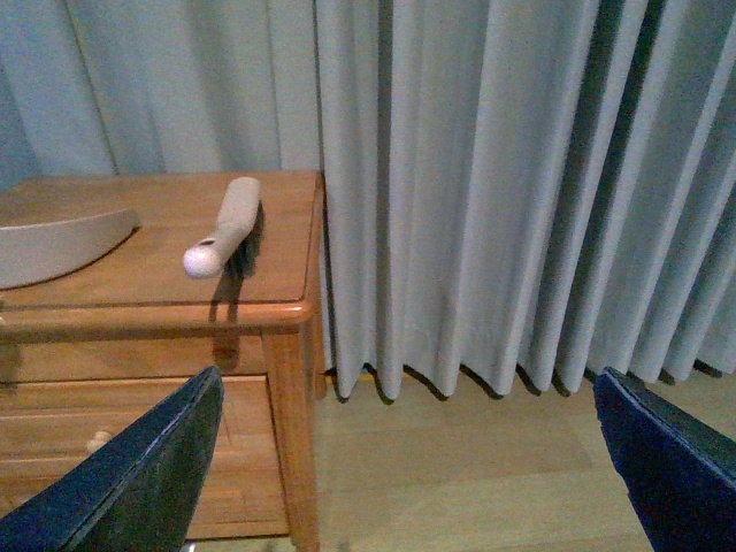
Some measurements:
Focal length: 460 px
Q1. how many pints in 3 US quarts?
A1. There are 6 US pints in 3 US quarts.

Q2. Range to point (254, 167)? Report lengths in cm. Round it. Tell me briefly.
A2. The image puts point (254, 167) at a depth of 77 centimeters.

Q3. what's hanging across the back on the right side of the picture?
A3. It's a long grey pleated curtain.

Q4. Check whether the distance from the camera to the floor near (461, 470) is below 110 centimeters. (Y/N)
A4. Y

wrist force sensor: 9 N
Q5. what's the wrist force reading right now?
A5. 9 N

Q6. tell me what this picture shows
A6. A wooden cabinet with a pale elongated object and a grey curved object on top, standing by a grey curtain, with dark gripper fingers at the lower edges.

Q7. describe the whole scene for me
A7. A brown wooden cabinet stands on the left, with a pale rod-like object and a curved grey item on its top. Grey pleated curtains hang behind it, down close to a light wood-look floor. Two dark gripper fingers come in from the bottom corners.

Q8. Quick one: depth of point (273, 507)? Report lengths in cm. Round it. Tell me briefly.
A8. The scene depth at point (273, 507) is 61 centimeters.

